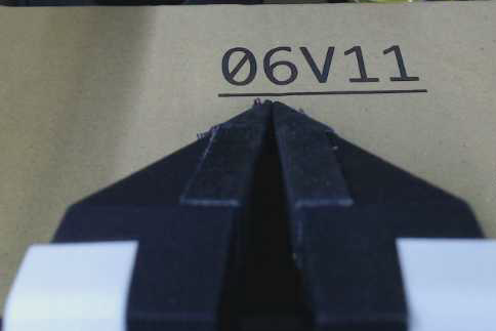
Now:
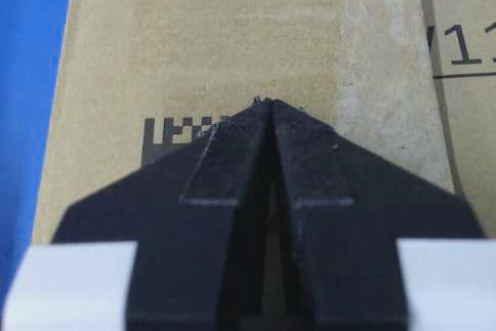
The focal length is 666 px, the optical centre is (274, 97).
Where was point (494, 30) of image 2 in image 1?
[392, 52]
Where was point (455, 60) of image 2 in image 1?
[353, 78]
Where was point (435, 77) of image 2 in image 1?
[332, 93]
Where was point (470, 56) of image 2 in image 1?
[368, 75]
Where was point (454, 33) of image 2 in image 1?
[353, 53]
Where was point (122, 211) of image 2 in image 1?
on the gripper
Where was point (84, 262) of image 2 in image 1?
on the gripper
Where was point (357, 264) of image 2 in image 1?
on the gripper
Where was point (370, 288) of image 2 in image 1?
on the gripper
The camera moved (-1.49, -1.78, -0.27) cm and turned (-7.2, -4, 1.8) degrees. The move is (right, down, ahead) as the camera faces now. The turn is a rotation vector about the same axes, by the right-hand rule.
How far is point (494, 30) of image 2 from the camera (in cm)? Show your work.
Match in image 1: (392, 52)
Lens distortion: small
Corrected for the turn = (392, 52) rotated by (7.2, 4, -1.8) degrees = (440, -39)
Parallax in y = -39 - 30 = -69 px
Pixels from centre = -39 - 97 = -136 px
Depth = (focal length * move down - pixels from centre * move ahead) / parallax = (666 * (-1.78) - (-136) * (-0.27)) / (-69) = (-1185.48 - 36.72) / (-69) = -1222.2 / (-69) = 17.7 cm
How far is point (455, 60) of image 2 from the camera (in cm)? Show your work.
Match in image 1: (353, 78)
Lens distortion: small
Corrected for the turn = (353, 78) rotated by (7.2, 4, -1.8) degrees = (400, -10)
Parallax in y = -10 - 60 = -70 px
Pixels from centre = -10 - 97 = -107 px
Depth = (focal length * move down - pixels from centre * move ahead) / parallax = (666 * (-1.78) - (-107) * (-0.27)) / (-70) = (-1185.48 - 28.89) / (-70) = -1214.37 / (-70) = 17.3 cm
